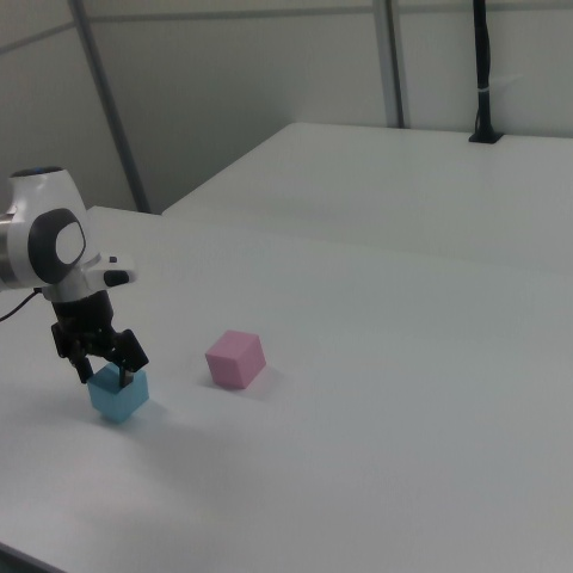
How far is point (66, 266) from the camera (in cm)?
91.2
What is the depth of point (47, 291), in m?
1.002
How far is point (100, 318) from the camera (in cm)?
104.0
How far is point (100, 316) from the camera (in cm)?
104.0
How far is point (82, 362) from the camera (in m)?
1.122
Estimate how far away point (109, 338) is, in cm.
105.2
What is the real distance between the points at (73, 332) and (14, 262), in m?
0.186
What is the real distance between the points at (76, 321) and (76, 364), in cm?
11.9
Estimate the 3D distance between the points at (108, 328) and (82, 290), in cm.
7.7
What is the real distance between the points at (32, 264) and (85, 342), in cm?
22.7
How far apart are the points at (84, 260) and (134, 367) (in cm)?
17.1
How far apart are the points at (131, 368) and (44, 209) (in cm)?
26.6
